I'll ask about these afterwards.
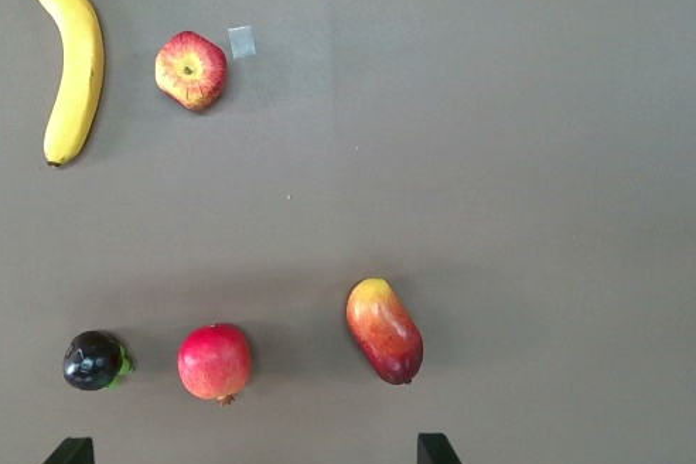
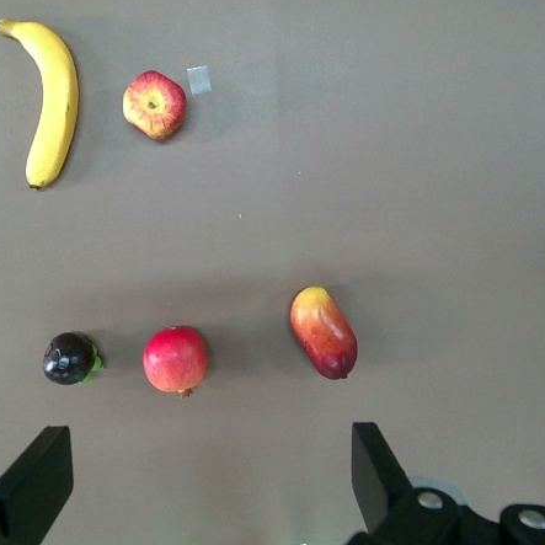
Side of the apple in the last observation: left.
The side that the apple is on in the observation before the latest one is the left.
